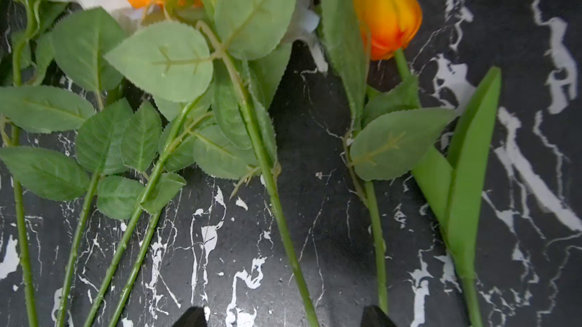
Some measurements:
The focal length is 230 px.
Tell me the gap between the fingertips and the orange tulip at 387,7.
roughly 15 cm

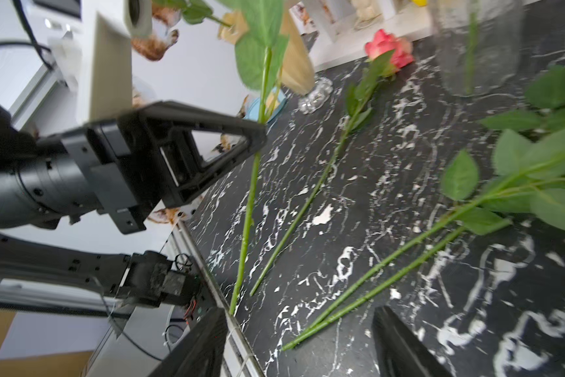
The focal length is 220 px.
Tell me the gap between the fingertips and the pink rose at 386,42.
roughly 42 cm

